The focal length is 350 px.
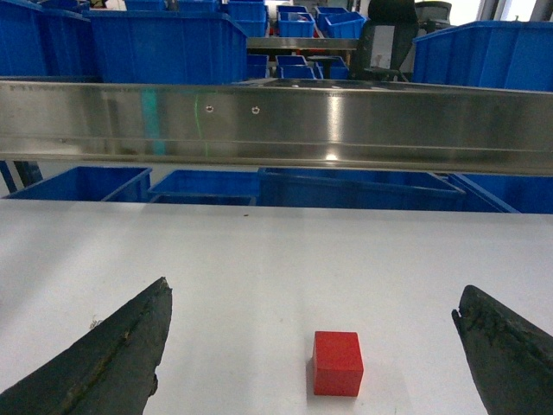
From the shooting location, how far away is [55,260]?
1.345ft

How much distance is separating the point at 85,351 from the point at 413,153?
44.7cm

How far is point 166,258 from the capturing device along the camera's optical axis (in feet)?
1.37

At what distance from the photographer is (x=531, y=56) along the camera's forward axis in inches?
31.57

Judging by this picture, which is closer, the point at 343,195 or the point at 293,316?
the point at 293,316

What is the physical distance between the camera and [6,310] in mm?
341

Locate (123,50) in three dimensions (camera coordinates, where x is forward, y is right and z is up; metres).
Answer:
(0.862, -0.400, 0.410)

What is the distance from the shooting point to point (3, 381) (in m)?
0.28

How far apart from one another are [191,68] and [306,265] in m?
0.69

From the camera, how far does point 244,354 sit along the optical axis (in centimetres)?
30.4

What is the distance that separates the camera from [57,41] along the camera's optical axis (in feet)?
2.76

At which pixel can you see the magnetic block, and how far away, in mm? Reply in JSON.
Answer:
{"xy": [338, 362], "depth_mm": 261}

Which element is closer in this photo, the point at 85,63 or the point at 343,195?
the point at 343,195

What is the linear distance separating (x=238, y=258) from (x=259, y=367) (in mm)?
150

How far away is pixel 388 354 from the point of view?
0.996 ft

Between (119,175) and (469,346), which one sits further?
(119,175)

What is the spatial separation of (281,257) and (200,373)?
0.560 feet

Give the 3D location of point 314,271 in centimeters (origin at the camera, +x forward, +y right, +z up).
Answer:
(40.0, 3.5, -6.7)
